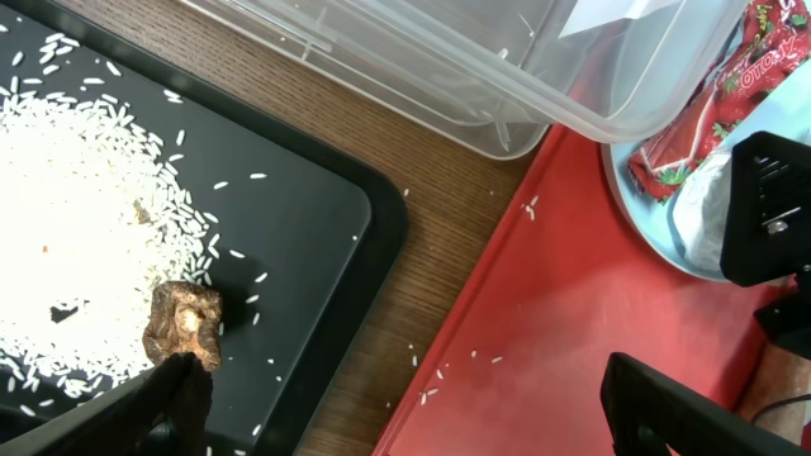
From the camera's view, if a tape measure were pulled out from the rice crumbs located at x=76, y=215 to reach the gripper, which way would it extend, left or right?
Right
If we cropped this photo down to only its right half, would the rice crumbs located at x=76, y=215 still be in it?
No
